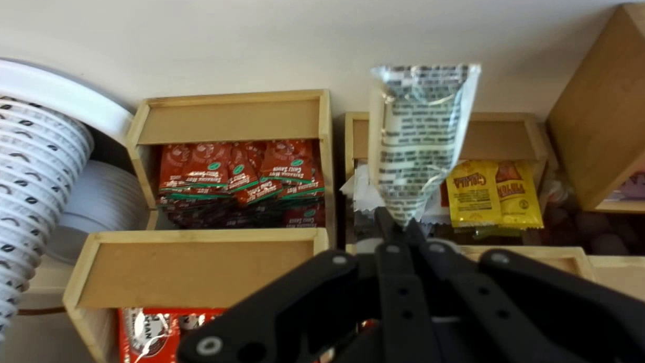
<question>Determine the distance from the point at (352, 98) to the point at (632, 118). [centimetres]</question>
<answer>19.3</answer>
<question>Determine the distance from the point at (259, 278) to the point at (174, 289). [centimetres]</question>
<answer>5.5</answer>
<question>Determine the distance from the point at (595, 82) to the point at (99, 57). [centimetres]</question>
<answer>37.0</answer>
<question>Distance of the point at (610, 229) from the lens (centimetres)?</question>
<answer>36.1</answer>
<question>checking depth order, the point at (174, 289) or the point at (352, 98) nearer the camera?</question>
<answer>point at (174, 289)</answer>
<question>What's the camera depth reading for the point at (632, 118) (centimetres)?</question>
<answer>23.5</answer>
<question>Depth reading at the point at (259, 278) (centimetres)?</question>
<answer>24.3</answer>
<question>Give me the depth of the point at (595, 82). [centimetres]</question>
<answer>27.1</answer>
